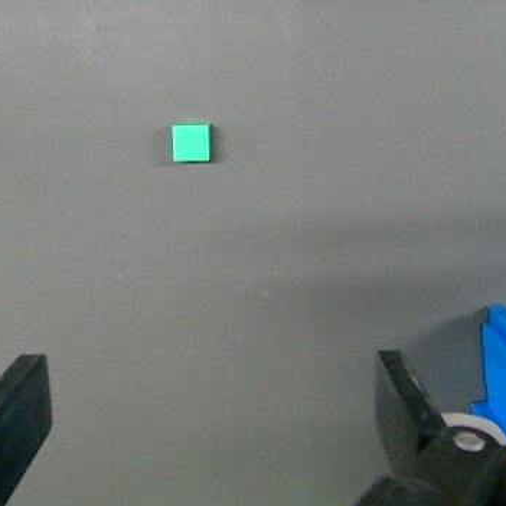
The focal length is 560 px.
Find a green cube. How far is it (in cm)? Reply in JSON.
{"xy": [189, 137], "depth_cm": 57.9}
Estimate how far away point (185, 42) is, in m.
0.57
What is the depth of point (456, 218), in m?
0.60
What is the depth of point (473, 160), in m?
0.59
